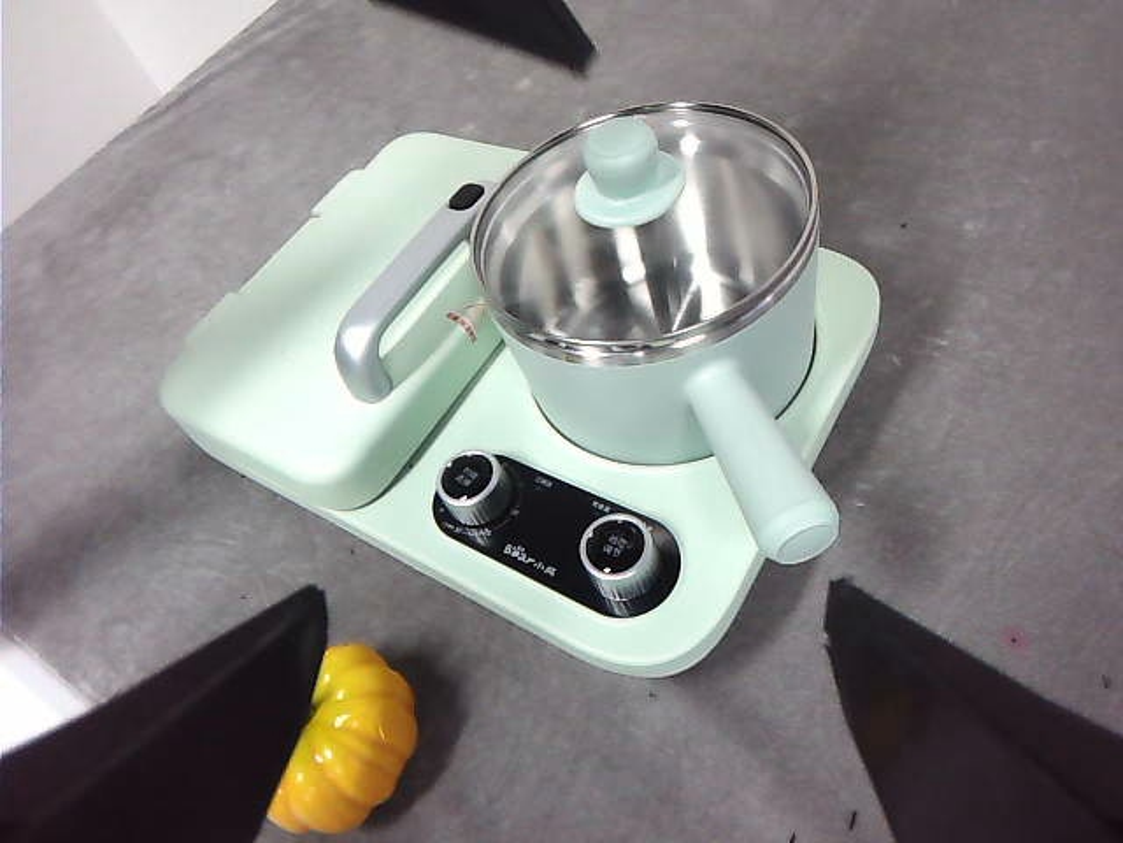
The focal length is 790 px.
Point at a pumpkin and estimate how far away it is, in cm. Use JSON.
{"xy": [357, 742], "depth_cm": 34.8}
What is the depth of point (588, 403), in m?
0.36
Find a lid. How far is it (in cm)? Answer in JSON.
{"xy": [653, 227], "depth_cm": 34.8}
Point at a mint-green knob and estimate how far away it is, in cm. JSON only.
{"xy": [629, 185], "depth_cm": 32.9}
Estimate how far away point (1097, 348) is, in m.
0.43
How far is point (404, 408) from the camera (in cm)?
41.2
